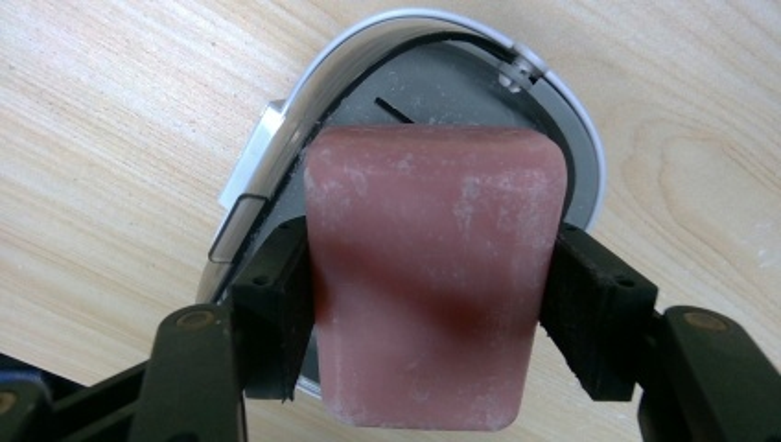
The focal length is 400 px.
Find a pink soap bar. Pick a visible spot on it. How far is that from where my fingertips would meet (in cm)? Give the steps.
Where the fingertips would meet: pixel (421, 244), depth ≈ 11.2 cm
Pink soap bar: pixel (435, 197), depth ≈ 7.6 cm
Forward = object depth − fingertip depth = 7.6 − 11.2 = -3.6 cm
Right of the fingertips ≈ 0.0 cm
Down from the fingertips ≈ -1.1 cm
Straight-line distance = √(forward² + right² + down²) = √((-3.6)² + 0.0² + (-1.1)²) = 3.8 cm
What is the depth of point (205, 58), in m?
0.138
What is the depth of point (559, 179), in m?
0.075
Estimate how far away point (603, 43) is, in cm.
13.2
